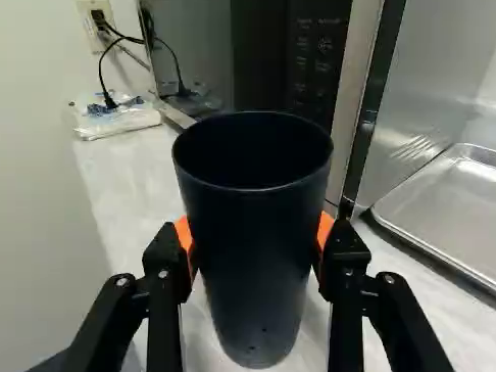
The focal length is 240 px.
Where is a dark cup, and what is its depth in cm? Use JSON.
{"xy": [251, 168], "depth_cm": 16.7}
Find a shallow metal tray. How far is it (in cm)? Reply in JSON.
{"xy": [487, 211], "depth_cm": 32.6}
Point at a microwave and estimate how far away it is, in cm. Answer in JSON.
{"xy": [271, 9], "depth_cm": 21.8}
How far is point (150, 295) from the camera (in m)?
0.11
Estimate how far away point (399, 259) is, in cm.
25.8
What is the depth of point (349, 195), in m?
0.24
